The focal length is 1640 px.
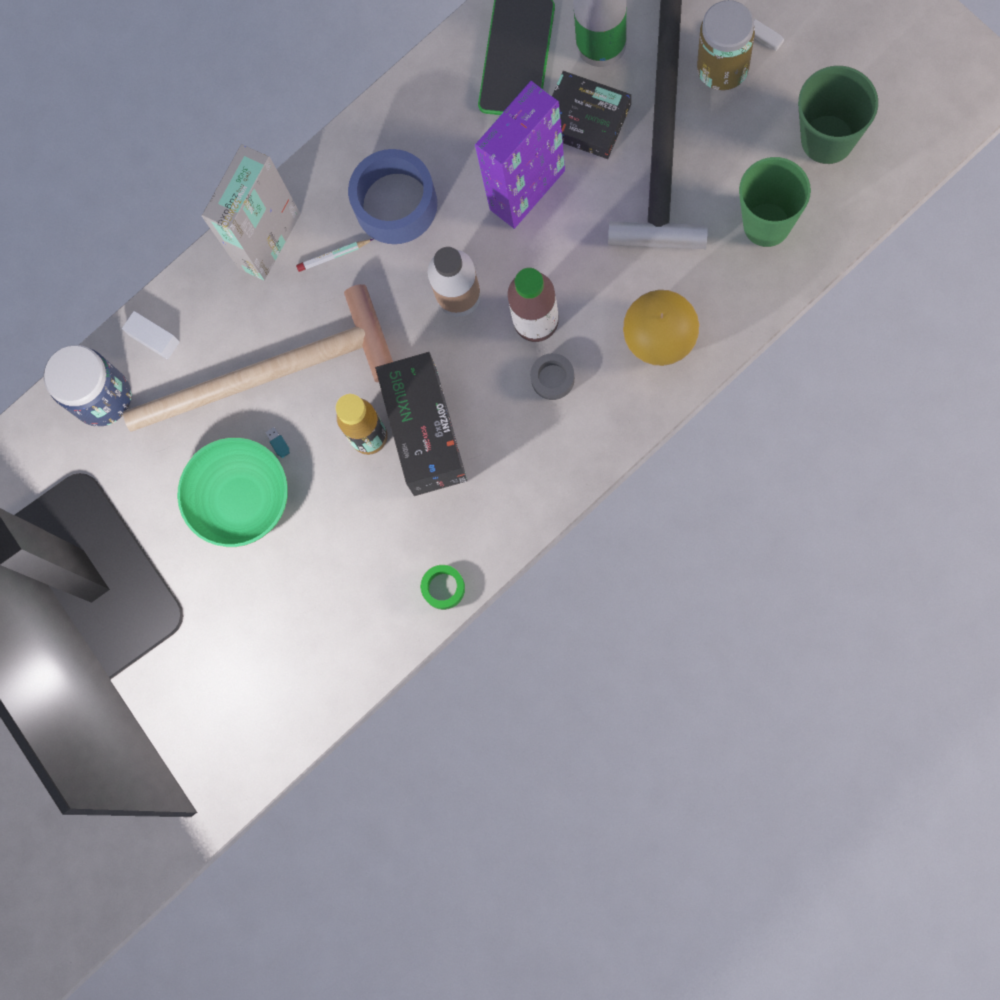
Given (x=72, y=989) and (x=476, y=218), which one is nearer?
(x=72, y=989)

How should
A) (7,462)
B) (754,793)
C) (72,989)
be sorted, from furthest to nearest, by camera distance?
(754,793) → (7,462) → (72,989)

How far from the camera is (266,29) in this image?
290.1cm

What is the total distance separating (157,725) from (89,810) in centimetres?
49.0

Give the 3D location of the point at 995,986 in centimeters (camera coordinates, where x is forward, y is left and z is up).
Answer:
(249.6, -75.3, -74.0)

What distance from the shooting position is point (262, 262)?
185.6 cm

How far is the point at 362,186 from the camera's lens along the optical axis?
73.84 inches

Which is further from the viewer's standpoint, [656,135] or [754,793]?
[754,793]

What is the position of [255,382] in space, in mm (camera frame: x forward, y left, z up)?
(1845, 275, 132)

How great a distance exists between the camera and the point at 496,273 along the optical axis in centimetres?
186.9

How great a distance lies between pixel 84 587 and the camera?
1.76 m

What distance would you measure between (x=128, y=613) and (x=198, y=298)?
0.37m

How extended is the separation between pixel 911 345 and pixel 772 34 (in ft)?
3.06

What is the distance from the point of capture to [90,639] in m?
1.81

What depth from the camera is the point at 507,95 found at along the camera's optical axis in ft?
6.24

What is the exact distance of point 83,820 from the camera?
178.4cm

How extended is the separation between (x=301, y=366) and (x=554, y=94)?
425 millimetres
